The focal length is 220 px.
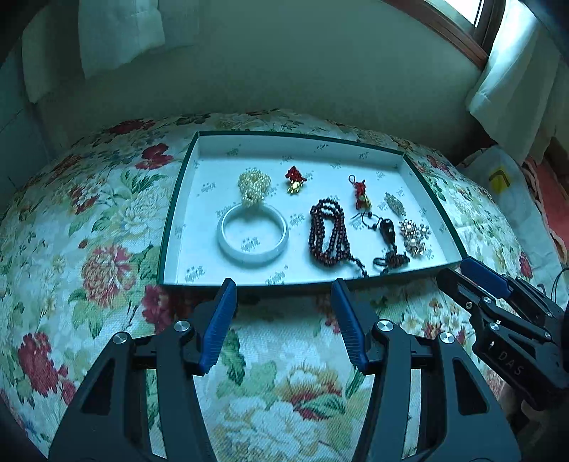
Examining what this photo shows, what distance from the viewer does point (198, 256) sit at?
192 mm

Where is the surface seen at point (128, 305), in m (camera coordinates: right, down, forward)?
(-0.139, 0.068, 0.150)

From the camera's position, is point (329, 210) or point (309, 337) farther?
point (329, 210)

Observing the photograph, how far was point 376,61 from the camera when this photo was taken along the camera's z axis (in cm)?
37.9

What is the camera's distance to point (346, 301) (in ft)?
0.32

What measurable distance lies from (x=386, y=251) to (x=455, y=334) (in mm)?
140

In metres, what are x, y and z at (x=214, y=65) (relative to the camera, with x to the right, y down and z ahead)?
(-0.147, -0.345, 0.349)

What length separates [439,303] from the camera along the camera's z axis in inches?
7.88

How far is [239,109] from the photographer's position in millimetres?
430

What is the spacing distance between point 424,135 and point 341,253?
61.3 centimetres

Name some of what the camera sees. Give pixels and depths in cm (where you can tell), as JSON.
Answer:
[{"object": "tray", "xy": [177, 220], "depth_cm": 19.1}, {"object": "larger pearl brooch", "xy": [414, 236], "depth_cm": 23.6}, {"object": "dark pendant", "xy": [388, 231], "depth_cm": 23.5}, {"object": "pale bangle", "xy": [253, 233]}, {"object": "dark red bead string", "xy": [329, 231]}, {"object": "small sparkly clip", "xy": [395, 203], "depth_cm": 27.2}]

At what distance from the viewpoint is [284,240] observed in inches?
8.21

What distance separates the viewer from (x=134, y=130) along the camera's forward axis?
0.34 m

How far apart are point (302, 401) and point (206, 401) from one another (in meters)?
0.07

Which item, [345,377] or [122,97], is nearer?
[345,377]

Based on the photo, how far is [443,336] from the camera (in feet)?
0.21

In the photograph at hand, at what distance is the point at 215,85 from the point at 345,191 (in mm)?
361
